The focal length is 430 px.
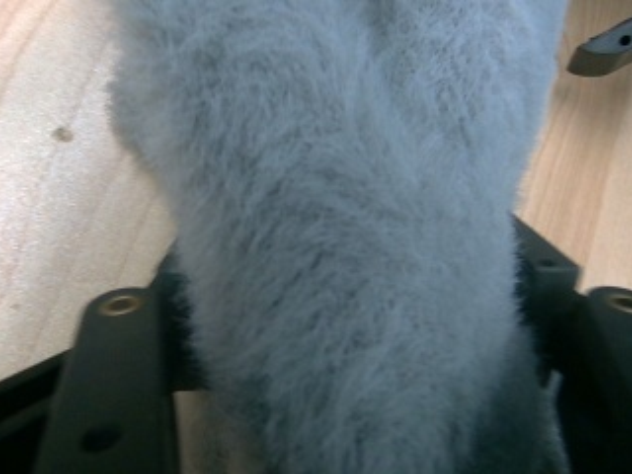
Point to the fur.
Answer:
[344,198]

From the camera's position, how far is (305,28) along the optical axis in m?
0.079

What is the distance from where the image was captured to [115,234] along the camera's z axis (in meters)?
0.102

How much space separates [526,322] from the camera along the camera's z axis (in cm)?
8.0

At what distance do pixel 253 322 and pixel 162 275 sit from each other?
0.078 feet

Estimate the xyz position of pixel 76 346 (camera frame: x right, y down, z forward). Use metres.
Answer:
(-0.036, 0.016, 0.064)

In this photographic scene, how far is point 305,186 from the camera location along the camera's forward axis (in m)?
0.073

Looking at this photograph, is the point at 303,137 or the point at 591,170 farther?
the point at 591,170

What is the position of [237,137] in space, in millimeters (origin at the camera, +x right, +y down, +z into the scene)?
(-14, -18, 76)

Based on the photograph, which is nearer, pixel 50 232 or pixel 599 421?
pixel 599 421

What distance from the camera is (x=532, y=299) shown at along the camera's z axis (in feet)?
0.259

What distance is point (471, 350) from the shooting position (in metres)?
0.071

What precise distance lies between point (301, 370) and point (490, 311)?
3.6cm

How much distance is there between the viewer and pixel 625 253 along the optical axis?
148 millimetres

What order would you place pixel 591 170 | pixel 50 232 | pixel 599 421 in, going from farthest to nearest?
1. pixel 591 170
2. pixel 50 232
3. pixel 599 421

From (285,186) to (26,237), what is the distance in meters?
0.065

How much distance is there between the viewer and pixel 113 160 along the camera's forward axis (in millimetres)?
105

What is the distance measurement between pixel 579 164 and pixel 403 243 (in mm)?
115
